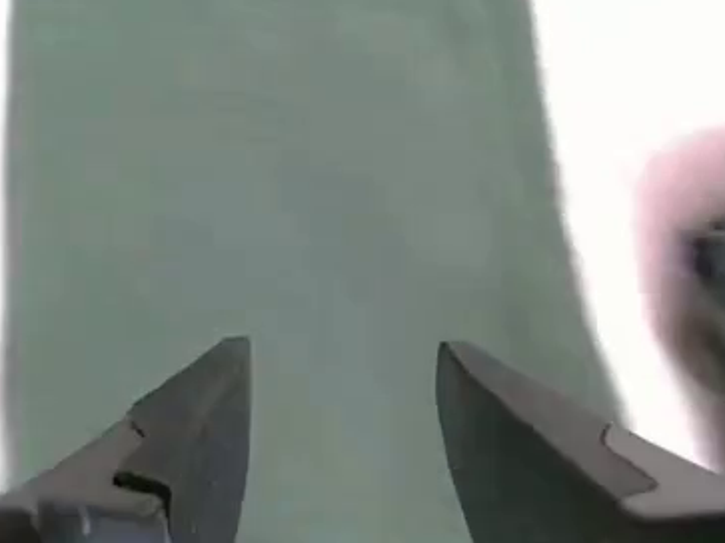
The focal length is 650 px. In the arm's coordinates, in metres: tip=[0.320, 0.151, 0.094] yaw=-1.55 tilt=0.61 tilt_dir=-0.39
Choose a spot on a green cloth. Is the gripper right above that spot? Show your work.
Green cloth: at (280, 166)
Going straight down, the gripper lands at: (230, 374)
Error right in the image ≈ 0.016 m
Error up in the image ≈ 0.070 m
Image right, in the arm's axes = (cos(yaw), sin(yaw)) = (cos(-1.55), sin(-1.55)) = (0.021, -1.000)
Image up, in the arm's axes = (-sin(yaw), cos(yaw)) = (1.000, 0.021)
Move = error right × image right + error up × image up = 0.016 × (0.021, -1.000) + 0.070 × (1.000, 0.021) = (0.070, -0.015) m
New position = tip + move = (0.320, 0.151) + (0.070, -0.015) = (0.390, 0.136) m
Length of the move = √(0.070² + (-0.015)²) = 0.072 m
Lined up (within 0.02 m)? 0.072 ≥ 0.02, so no
